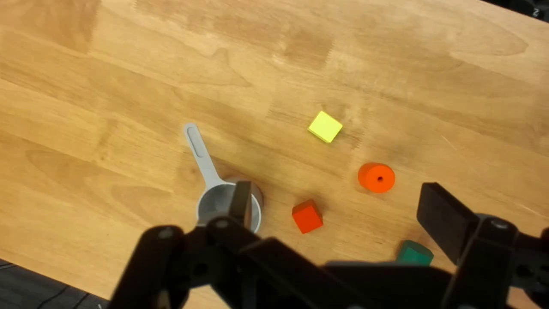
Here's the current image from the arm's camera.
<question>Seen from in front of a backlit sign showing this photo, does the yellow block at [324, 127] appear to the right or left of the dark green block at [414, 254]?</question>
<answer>Left</answer>
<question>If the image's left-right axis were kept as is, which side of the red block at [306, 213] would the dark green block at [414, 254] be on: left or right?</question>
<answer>Right</answer>
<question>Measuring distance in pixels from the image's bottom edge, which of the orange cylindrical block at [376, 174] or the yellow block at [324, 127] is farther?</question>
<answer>The yellow block</answer>
